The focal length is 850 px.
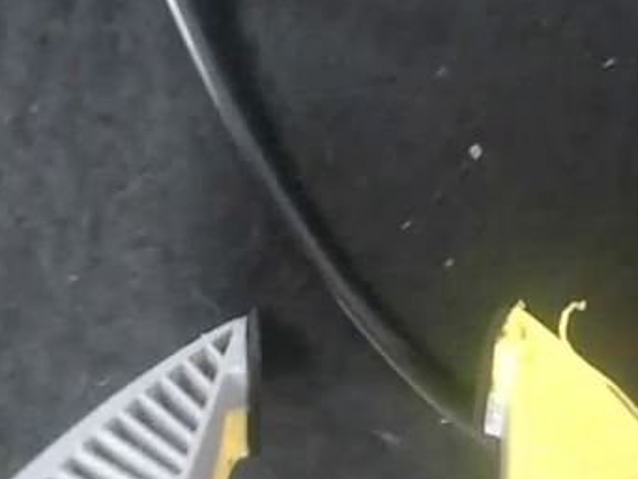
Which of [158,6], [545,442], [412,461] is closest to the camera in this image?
[545,442]

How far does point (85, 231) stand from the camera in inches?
5.32

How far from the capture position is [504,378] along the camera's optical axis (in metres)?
0.12

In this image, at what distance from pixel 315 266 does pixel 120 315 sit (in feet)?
0.11

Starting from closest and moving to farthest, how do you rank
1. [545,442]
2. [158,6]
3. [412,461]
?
[545,442] → [158,6] → [412,461]

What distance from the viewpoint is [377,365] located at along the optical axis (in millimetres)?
140

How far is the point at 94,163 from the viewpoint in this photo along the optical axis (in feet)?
0.43

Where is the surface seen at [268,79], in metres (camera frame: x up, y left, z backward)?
(0.024, 0.007, -0.126)

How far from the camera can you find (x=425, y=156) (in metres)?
0.13

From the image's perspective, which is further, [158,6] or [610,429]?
[158,6]

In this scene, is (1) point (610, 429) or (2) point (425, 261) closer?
(1) point (610, 429)

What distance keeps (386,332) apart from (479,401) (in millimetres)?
18

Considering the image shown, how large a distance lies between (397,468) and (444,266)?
3.7 centimetres

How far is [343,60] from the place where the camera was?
125 millimetres

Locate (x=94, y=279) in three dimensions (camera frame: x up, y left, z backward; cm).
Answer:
(-0.6, 3.6, -13.8)

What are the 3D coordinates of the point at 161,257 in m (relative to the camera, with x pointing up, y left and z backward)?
(-0.003, 0.025, -0.136)

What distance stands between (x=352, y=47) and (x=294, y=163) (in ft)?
0.06

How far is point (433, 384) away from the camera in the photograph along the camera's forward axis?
0.454 ft

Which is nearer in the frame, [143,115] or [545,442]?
[545,442]

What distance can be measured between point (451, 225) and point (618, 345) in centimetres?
3.4

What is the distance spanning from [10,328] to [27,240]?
1.6 cm

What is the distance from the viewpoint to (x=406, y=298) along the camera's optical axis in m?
0.14

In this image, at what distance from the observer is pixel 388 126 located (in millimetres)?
128
